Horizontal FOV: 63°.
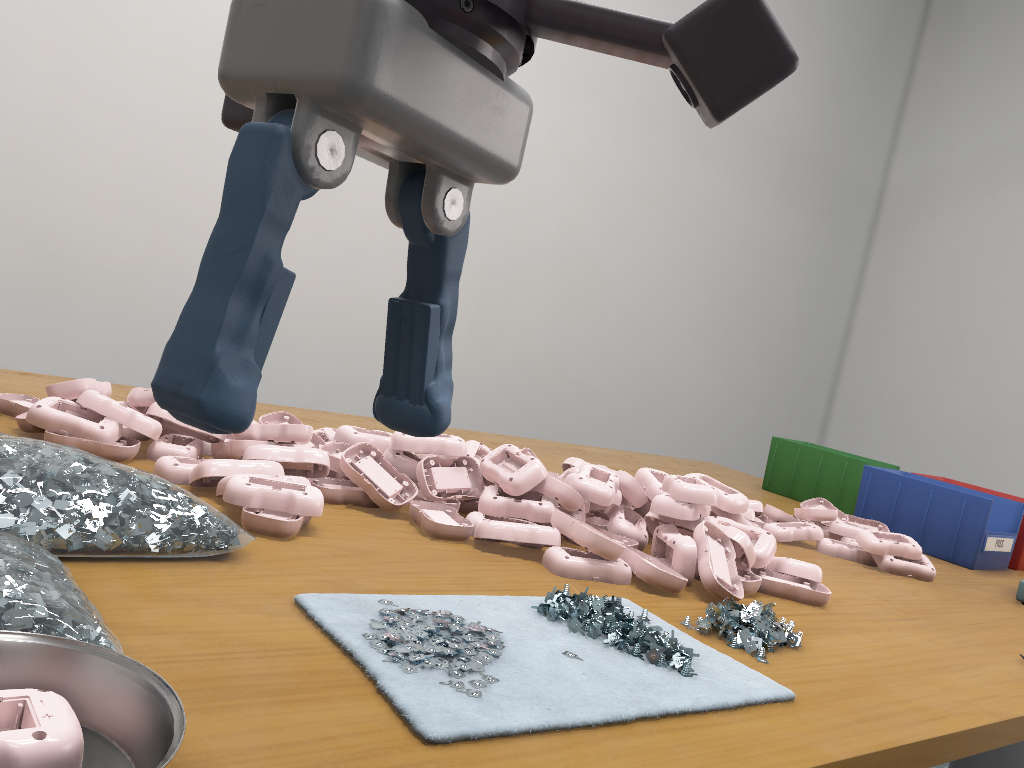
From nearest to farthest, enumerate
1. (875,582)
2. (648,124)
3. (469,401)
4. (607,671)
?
1. (607,671)
2. (875,582)
3. (469,401)
4. (648,124)

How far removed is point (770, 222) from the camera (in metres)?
2.722

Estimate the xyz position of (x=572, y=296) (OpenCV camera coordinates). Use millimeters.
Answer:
(165, -239, 2287)

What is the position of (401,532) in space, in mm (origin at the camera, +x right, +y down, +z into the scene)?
(-111, 149, 843)

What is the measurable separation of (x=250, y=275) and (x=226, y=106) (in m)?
0.069

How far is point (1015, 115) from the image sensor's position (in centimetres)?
272.6

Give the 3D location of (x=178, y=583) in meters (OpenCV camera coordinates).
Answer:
(-0.230, 0.138, 0.578)

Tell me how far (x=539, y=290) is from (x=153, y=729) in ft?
6.325

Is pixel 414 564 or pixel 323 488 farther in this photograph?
pixel 323 488

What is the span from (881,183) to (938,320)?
56.9 cm

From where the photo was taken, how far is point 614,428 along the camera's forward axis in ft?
8.100

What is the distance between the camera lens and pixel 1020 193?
2.680m

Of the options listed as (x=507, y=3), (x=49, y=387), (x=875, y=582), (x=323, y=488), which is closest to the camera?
(x=507, y=3)

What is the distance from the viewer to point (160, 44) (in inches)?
62.43

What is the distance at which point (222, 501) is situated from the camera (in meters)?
0.811

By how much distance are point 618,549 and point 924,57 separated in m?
2.897

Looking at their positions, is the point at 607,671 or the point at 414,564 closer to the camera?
the point at 607,671

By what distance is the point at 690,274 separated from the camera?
8.348ft

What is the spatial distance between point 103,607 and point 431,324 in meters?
0.385

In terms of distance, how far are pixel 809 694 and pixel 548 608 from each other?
0.207m

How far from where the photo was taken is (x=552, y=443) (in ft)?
6.281

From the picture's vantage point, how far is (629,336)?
243.9 centimetres

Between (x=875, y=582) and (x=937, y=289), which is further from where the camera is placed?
(x=937, y=289)
